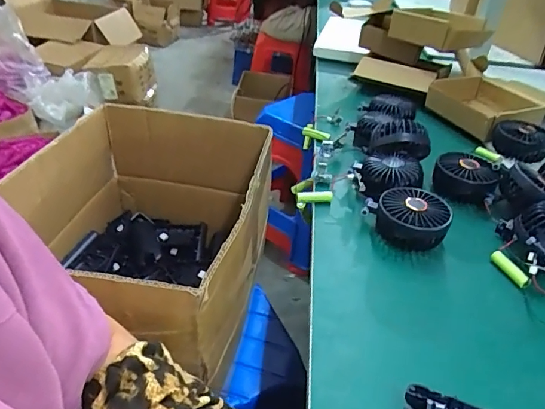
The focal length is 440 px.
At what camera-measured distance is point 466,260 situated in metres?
0.532

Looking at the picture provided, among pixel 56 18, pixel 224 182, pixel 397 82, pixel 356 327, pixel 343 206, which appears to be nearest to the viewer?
pixel 356 327

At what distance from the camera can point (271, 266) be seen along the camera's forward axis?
1.495 metres

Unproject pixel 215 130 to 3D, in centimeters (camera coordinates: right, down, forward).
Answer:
(-8.4, -10.9, 64.2)

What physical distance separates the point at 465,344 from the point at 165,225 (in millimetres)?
494

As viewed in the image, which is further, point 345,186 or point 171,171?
point 171,171

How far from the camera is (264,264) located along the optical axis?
4.921 feet

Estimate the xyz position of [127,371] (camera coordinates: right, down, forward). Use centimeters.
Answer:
(-9.6, 11.1, 29.1)

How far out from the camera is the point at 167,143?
26.50 inches

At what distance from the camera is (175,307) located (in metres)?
0.378

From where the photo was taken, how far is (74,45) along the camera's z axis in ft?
6.862

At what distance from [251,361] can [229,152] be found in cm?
31.4

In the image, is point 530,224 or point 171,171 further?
point 171,171

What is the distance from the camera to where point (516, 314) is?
1.519ft

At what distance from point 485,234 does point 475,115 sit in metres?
0.386

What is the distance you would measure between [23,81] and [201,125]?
1461mm

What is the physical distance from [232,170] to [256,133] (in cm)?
8.3

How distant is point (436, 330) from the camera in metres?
0.430

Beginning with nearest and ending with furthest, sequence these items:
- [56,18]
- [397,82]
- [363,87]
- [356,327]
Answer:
[356,327]
[397,82]
[363,87]
[56,18]

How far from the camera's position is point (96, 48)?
2036 mm

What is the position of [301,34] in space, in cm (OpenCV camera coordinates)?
(14.5, -84.8, 218.0)

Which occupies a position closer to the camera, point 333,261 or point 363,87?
point 333,261

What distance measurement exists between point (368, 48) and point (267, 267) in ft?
2.585
